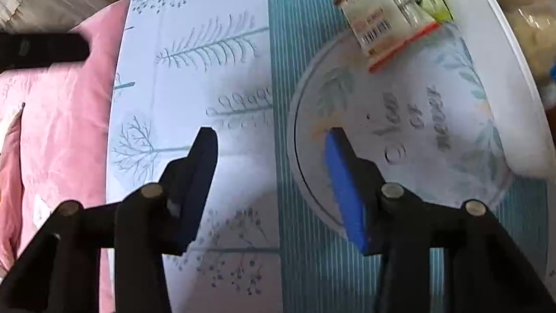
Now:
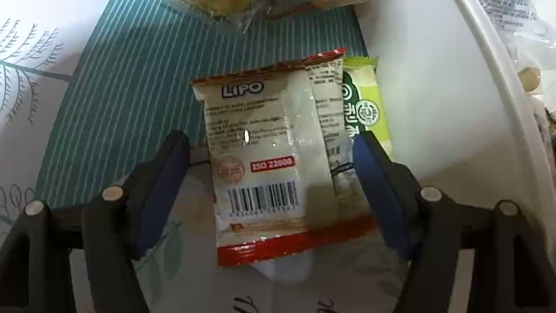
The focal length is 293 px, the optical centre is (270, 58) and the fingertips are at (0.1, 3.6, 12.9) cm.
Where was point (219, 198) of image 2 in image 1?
[361, 42]
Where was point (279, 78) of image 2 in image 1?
out of view
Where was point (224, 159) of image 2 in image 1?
[357, 23]
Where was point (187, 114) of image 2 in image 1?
[334, 16]
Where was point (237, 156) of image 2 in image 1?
[361, 19]
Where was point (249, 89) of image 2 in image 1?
out of view
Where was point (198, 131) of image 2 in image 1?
[342, 22]
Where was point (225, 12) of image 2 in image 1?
out of view
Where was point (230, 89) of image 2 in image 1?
out of view
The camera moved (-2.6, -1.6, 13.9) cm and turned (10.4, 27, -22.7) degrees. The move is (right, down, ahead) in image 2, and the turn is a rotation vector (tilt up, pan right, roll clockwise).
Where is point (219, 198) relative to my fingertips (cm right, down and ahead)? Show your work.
Match in image 1: (361, 42)
Lens distortion: too large to triangulate
Estimated depth ~ 11.0 cm
Right of the camera ~ -2.1 cm
Down from the camera ~ 5.8 cm
From the fingertips = (right, down, depth) - fingertips = (-2.1, 5.8, 11.0) - (0.1, 3.6, 12.9) = (-2.2, 2.2, -1.9) cm
Would closing now pinch that exact spot? maybe
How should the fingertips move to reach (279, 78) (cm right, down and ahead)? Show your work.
Match in image 1: out of view, so can't triangulate
Estimated depth ~ 12.7 cm
Right of the camera = (x - centre x) * depth / focal length = (279 - 270) * 12.7 / 293 = 0.4 cm
Down from the camera = (y - centre y) * depth / focal length = (78 - 58) * 12.7 / 293 = 0.9 cm
From the fingertips = (right, down, depth) - fingertips = (0.4, 0.9, 12.7) - (0.1, 3.6, 12.9) = (0.3, -2.7, -0.2) cm
Would closing now pinch that exact spot? no
